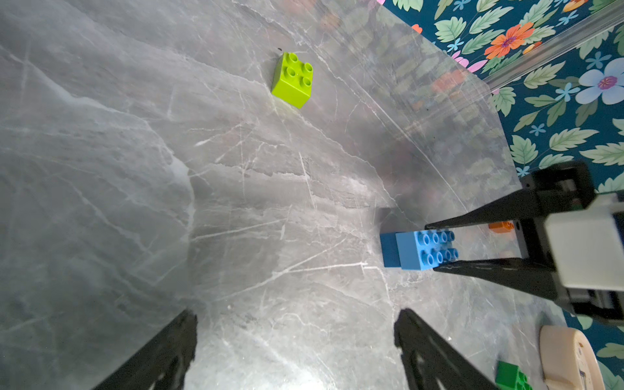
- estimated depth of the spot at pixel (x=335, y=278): 18.7 centimeters
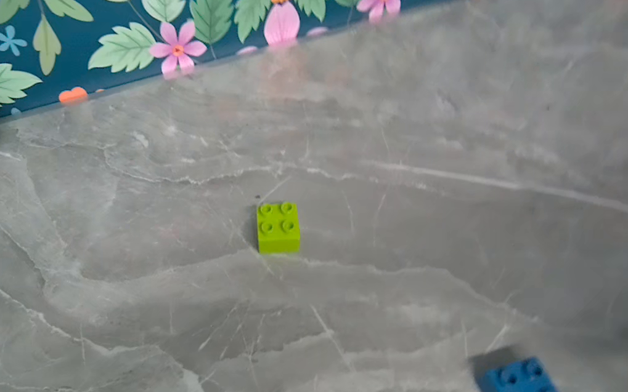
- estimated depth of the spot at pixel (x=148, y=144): 38.8 centimeters
